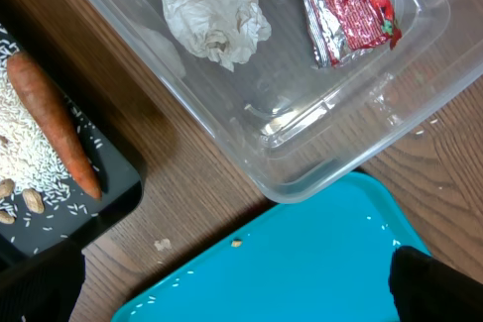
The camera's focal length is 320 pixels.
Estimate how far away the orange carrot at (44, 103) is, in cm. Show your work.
True span ≈ 11.7 cm
Opposite edges: (12, 55), (100, 186)
Span in the image = √((100 - 12)² + (186 - 55)²) = 158 px
Distance from the camera = focal length × true span / span in the image = 320 × 11.7 / 158 = 23.7 cm
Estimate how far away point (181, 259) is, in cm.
30.8
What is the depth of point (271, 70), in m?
0.258
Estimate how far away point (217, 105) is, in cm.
26.3
